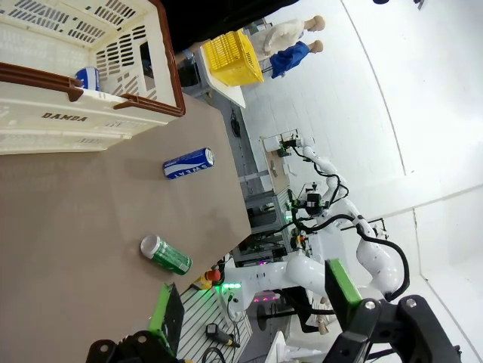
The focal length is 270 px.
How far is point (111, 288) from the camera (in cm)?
44.3
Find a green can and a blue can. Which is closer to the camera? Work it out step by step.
Green can: at (165, 255), depth ≈ 57.1 cm
Blue can: at (189, 163), depth ≈ 69.7 cm
Comparison: 57.1 < 69.7
Answer: green can
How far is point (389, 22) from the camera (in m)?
3.412
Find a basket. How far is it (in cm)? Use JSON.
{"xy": [75, 113], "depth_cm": 28.7}
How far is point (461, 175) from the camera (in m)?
3.428
